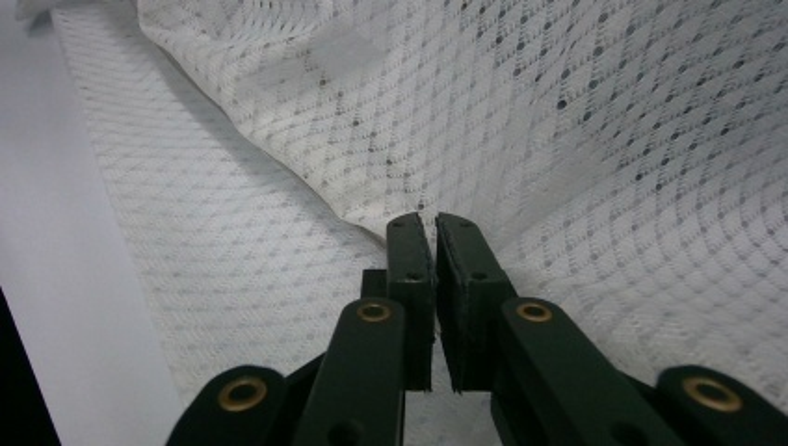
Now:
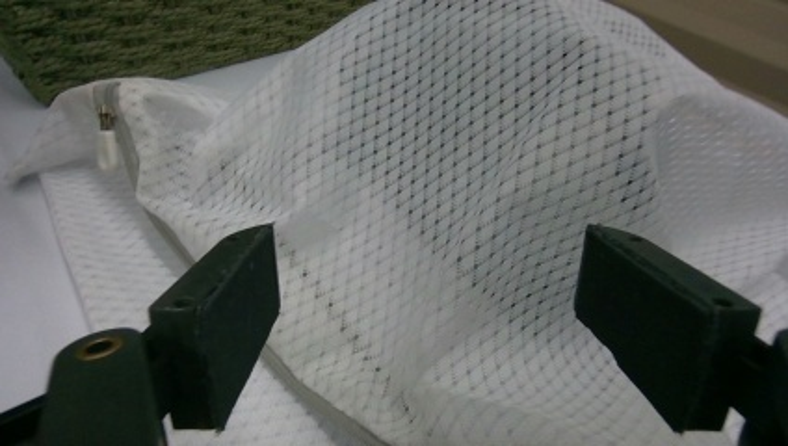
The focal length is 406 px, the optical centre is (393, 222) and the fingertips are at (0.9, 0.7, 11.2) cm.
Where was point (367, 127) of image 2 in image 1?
out of view
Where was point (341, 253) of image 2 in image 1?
[386, 86]
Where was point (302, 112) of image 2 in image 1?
out of view
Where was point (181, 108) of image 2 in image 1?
out of view
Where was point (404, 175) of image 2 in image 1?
out of view
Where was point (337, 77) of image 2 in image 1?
out of view
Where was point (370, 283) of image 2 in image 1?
[424, 125]
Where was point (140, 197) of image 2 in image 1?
[144, 28]
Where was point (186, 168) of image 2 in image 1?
out of view
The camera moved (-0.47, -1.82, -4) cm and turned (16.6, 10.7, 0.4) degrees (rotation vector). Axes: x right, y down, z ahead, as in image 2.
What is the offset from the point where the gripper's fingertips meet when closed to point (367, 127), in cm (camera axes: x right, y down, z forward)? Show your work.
Same point in image 1: out of view, so can't triangulate
Depth by eye ≈ 18.1 cm
Right of the camera = (x - centre x) * depth / focal length = (367 - 393) * 18.1 / 406 = -1.2 cm
Down from the camera = (y - centre y) * depth / focal length = (127 - 222) * 18.1 / 406 = -4.2 cm
From the fingertips = (right, down, depth) - fingertips = (-1.2, -4.2, 18.1) - (0.9, 0.7, 11.2) = (-2.1, -4.9, 6.9) cm
Between the fingers? no
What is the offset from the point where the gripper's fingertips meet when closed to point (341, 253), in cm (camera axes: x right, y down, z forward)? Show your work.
Same point in image 1: (386, 86)
Lens distortion: small
Corrected for the turn = (386, 86) rotated by (-16.6, -10.7, -0.4) degrees = (310, 208)
Parallax in y = 208 - 253 = -45 px
Pixels from centre = 208 - 222 = -14 px
Depth = (focal length * move down - pixels from centre * move ahead) / parallax = (406 * (-1.82) - (-14) * (-4)) / (-45) = (-738.92 - 56) / (-45) = -794.92 / (-45) = 17.7 cm
Right of the camera = (x - centre x) * depth / focal length = (341 - 393) * 17.7 / 406 = -2.3 cm
Down from the camera = (y - centre y) * depth / focal length = (253 - 222) * 17.7 / 406 = 1.4 cm
From the fingertips = (right, down, depth) - fingertips = (-2.3, 1.4, 17.7) - (0.9, 0.7, 11.2) = (-3.2, 0.7, 6.5) cm
Between the fingers? no
